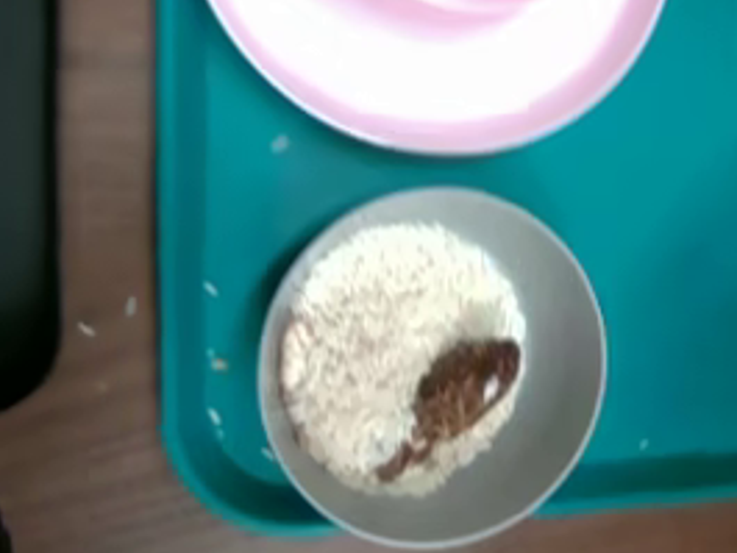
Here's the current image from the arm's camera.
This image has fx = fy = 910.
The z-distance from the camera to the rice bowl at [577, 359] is 33 cm.
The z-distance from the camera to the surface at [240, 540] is 35 cm.
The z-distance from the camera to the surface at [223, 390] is 34 cm.
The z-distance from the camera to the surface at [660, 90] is 36 cm.
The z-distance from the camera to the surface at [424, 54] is 33 cm.
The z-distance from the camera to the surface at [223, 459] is 34 cm.
